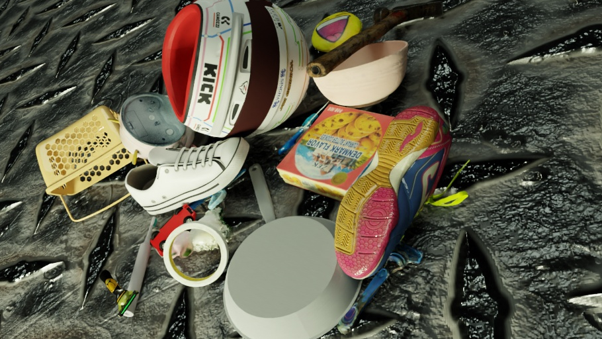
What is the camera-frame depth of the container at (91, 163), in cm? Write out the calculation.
Edge pixels: (45, 193), (125, 148)
Actual size across the line of sight ≈ 17.4 cm
Size in the image = √((125 − 45)² + (193 − 148)²) = 92 px
Focal length ≈ 610 px
Distance = focal length × actual size ÷ size in the image = 610 × 17.4 ÷ 92 = 115.4 cm
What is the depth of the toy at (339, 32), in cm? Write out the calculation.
Edge pixels: (312, 44), (356, 15)
Actual size across the line of sight ≈ 9.7 cm
Size in the image = √((356 − 312)² + (44 − 15)²) = 53 px
Distance = focal length × actual size ÷ size in the image = 610 × 9.7 ÷ 53 = 111.6 cm
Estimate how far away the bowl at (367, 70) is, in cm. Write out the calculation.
Edge pixels: (324, 96), (408, 43)
Actual size across the line of sight ≈ 15.5 cm
Size in the image = √((408 − 324)² + (96 − 43)²) = 99 px
Distance = focal length × actual size ÷ size in the image = 610 × 15.5 ÷ 99 = 95.5 cm
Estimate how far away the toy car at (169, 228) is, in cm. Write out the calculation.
Edge pixels: (192, 208), (155, 249)
Actual size across the line of sight ≈ 8.8 cm
Size in the image = √((192 − 155)² + (249 − 208)²) = 55 px
Distance = focal length × actual size ÷ size in the image = 610 × 8.8 ÷ 55 = 97.6 cm
